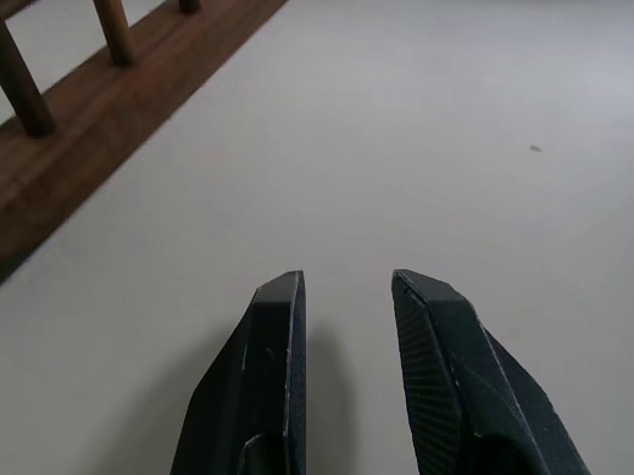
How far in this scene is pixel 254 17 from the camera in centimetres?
20.6

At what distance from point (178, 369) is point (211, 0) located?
5.74 inches

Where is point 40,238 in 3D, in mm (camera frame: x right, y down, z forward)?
(-79, 0, 135)

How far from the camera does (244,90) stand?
0.607 feet

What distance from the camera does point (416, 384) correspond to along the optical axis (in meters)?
0.08

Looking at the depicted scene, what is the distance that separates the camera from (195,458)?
59mm

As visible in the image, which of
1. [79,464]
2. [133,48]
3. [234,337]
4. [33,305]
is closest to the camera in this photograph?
[234,337]

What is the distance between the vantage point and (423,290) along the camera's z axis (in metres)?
0.09

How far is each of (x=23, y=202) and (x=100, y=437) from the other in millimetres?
66

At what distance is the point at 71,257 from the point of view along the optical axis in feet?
0.44

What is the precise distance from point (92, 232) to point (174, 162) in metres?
0.04

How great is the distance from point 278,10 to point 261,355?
0.641 feet

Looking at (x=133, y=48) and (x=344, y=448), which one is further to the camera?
(x=133, y=48)

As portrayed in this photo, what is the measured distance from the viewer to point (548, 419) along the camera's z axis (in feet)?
0.21

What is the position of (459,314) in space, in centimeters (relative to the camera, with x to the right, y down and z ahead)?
(2.2, 1.2, 7.6)

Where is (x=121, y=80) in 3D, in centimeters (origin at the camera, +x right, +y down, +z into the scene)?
(-6.4, -5.1, 15.5)

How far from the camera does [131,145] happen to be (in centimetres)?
15.9

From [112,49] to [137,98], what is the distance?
0.02 m

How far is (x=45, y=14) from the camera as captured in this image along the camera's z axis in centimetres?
21.2

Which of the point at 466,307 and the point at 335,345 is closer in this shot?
the point at 466,307

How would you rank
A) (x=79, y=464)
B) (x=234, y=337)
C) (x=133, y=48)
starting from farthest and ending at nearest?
(x=133, y=48) → (x=79, y=464) → (x=234, y=337)

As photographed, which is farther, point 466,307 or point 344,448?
point 344,448
